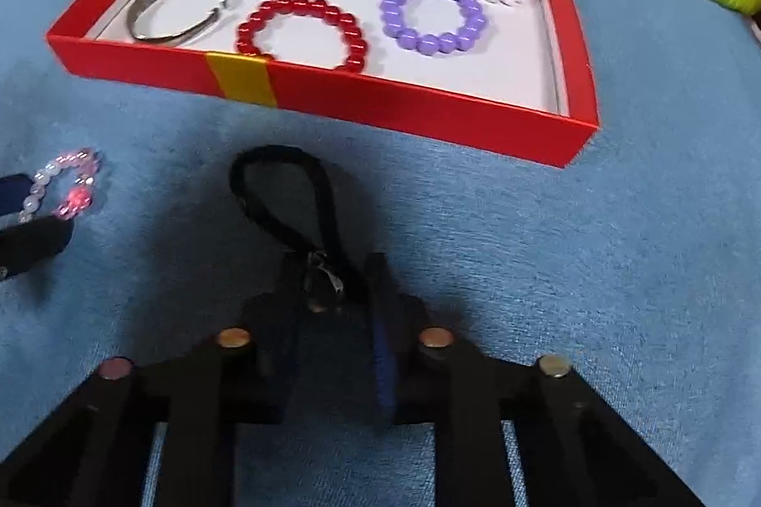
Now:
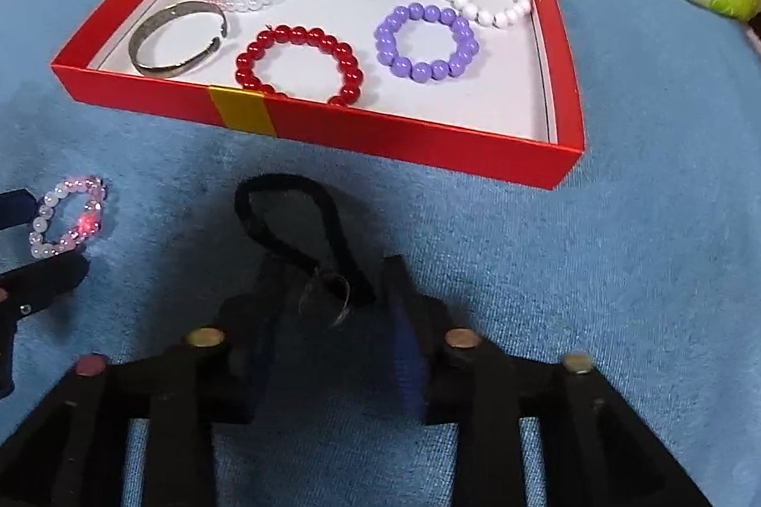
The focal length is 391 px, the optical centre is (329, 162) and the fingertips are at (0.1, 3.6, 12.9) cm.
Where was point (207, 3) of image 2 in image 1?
out of view
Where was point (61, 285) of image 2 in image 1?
[40, 251]
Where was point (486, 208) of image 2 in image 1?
[497, 183]
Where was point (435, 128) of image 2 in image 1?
[446, 97]
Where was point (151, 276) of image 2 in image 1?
[144, 253]
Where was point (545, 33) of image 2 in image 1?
[554, 11]
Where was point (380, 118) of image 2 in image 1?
[389, 86]
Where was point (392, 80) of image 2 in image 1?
[398, 52]
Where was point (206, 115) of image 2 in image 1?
[204, 84]
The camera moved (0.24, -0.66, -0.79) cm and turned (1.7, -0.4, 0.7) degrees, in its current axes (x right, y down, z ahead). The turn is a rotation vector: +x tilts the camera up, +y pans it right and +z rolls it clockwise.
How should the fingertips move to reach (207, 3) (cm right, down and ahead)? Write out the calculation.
Same point in image 1: out of view, so can't triangulate
Depth by eye ≈ 22.2 cm
Right of the camera ≈ -7.6 cm
Down from the camera ≈ -10.0 cm
Offset = (right, down, depth) − fingertips = (-7.6, -10.0, 22.2) − (0.1, 3.6, 12.9) = (-7.7, -13.6, 9.3) cm
Between the fingers? no
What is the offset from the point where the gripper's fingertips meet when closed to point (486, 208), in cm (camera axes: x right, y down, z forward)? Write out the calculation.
Same point in image 1: (497, 183)
Lens distortion: small
With the camera's turn undone = (497, 183) rotated by (-1.7, 0.4, -0.7) degrees = (501, 193)
Parallax in x = 501 − 486 = 15 px
Pixels from centre = 501 − 329 = 172 px
Depth = (focal length × move right − pixels from centre × move ahead) ÷ parallax = (391 × 0.24 − 172 × (-0.79)) ÷ 15 = (93.84 − (-135.88)) ÷ 15 = 229.72 ÷ 15 = 15.3 cm
Right of the camera ≈ 6.6 cm
Down from the camera ≈ 1.9 cm
Offset = (right, down, depth) − fingertips = (6.6, 1.9, 15.3) − (0.1, 3.6, 12.9) = (6.5, -1.7, 2.4) cm
Between the fingers? no
